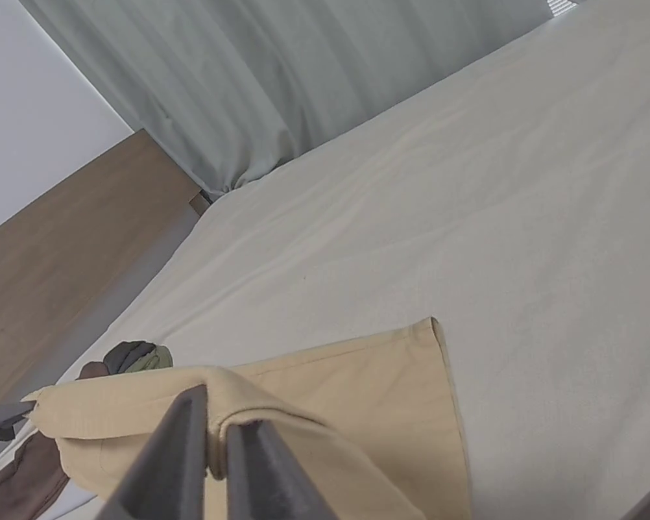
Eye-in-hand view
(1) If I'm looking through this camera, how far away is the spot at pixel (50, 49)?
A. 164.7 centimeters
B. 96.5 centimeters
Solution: B
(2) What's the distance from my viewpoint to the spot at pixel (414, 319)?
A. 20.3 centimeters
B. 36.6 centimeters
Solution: B
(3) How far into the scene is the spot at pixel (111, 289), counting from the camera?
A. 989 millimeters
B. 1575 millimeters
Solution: A
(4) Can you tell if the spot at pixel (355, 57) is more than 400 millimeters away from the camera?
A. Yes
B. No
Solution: A
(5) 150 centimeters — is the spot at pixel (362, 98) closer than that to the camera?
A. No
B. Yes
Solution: B
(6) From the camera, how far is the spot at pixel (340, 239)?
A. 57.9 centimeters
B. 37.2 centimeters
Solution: A
